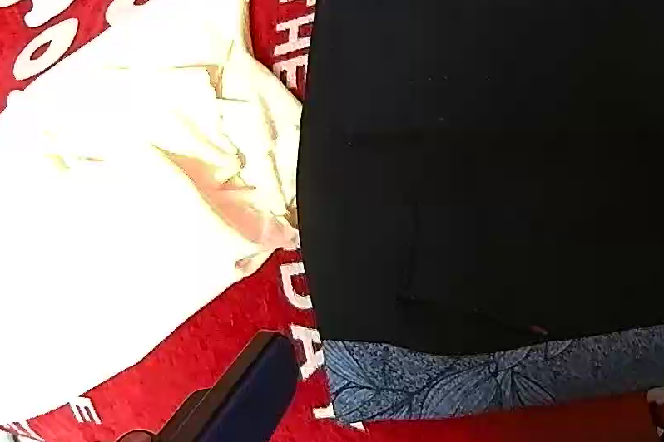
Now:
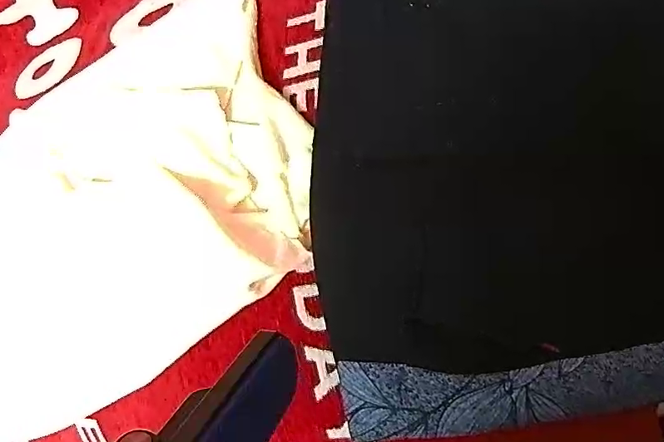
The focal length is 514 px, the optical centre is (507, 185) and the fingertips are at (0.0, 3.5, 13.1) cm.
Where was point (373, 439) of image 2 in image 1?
[357, 419]
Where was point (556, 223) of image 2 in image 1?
[546, 202]
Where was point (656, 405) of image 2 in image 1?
[646, 391]
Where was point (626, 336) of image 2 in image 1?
[615, 319]
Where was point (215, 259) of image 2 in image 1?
[203, 237]
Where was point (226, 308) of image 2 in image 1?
[214, 286]
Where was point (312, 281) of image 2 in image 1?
[299, 259]
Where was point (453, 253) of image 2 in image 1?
[441, 231]
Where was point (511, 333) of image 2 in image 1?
[504, 309]
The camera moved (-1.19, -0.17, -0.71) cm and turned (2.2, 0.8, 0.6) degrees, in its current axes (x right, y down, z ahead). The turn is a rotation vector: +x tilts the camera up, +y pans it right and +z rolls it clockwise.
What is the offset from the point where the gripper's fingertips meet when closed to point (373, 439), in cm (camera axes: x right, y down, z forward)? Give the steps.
Same point in image 1: (357, 419)
Lens distortion: large, but it mostly cancels out here
With the camera's turn undone = (357, 419) rotated by (-2.2, -0.8, -0.6) degrees = (349, 446)
Disparity in x = 349 - 373 = -24 px
Pixels from centre = 349 - 507 = -158 px
Depth = (focal length * move right - pixels from centre * move ahead) / disparity = (514 * (-1.19) - (-158) * (-0.71)) / (-24) = (-611.66 - 112.18) / (-24) = -723.84 / (-24) = 30.2 cm
Right of the camera ~ -8.9 cm
Down from the camera ~ 16.8 cm
From the fingertips = (right, down, depth) - fingertips = (-8.9, 16.8, 30.2) - (0.0, 3.5, 13.1) = (-8.9, 13.3, 17.1) cm
Between the fingers? no
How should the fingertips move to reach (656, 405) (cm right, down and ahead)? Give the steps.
Same point in image 1: (646, 391)
Lens distortion: too large to triangulate
Depth ~ 32.1 cm
Right of the camera ~ 10.3 cm
Down from the camera ~ 15.2 cm
From the fingertips = (right, down, depth) - fingertips = (10.3, 15.2, 32.1) - (0.0, 3.5, 13.1) = (10.3, 11.7, 19.0) cm
Between the fingers? no
